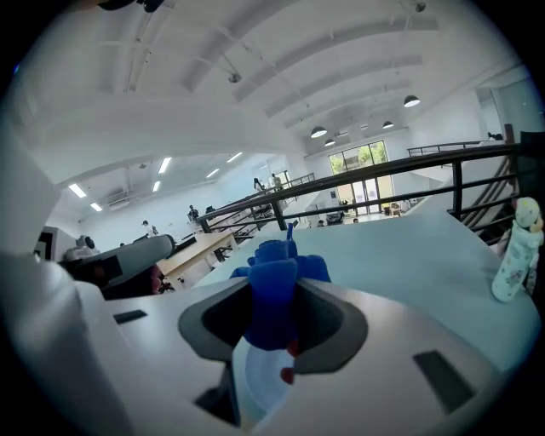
How far from the point at column 350, row 238 is the point at column 315, row 173?
[A] 684 centimeters
[B] 160 centimeters
[C] 260 centimeters
[D] 421 centimeters

[A] 684 centimeters

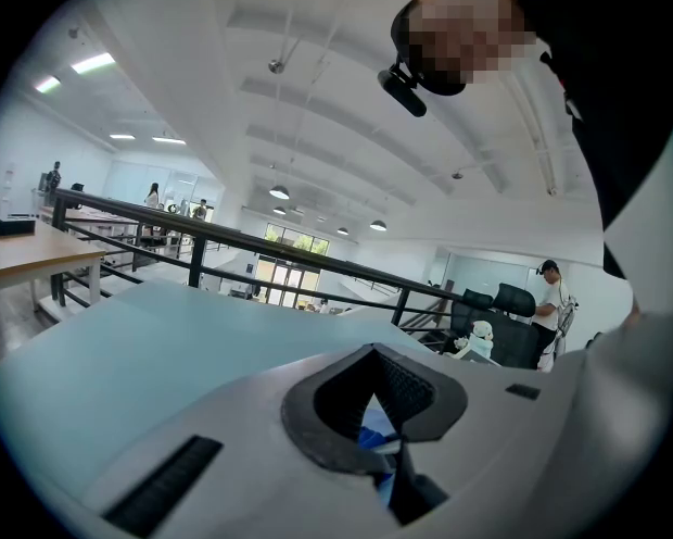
How far from the point at column 445, row 187 is the point at column 326, row 158?
[A] 224 centimeters
[B] 348 centimeters
[C] 844 centimeters
[D] 542 centimeters

[B] 348 centimeters

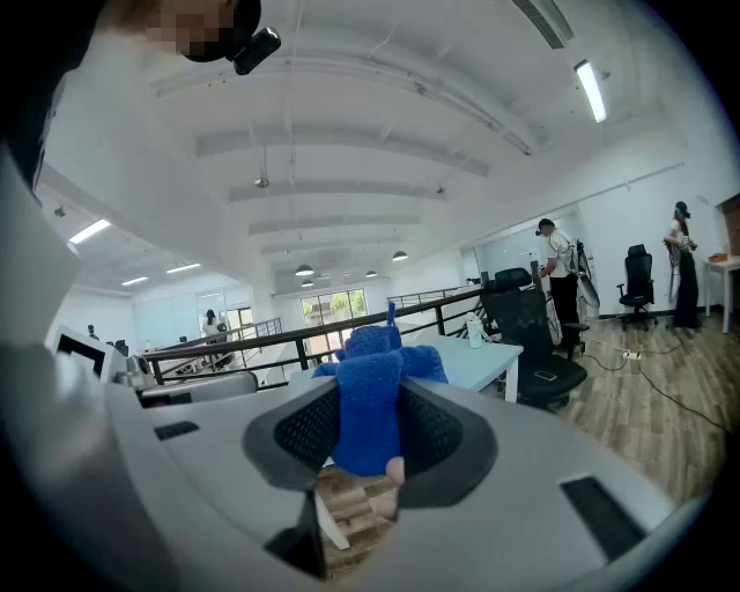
How far from the point at column 490, row 242 is the point at column 467, row 189?
[A] 216 centimeters
[B] 60 centimeters
[C] 114 centimeters
[D] 32 centimeters

[A] 216 centimeters

